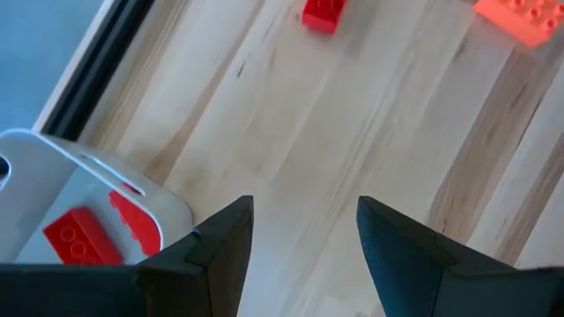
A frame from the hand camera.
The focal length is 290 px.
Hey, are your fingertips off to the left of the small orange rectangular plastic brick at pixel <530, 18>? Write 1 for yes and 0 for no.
1
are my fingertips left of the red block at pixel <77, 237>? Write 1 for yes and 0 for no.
0
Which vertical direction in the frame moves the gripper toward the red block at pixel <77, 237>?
Down
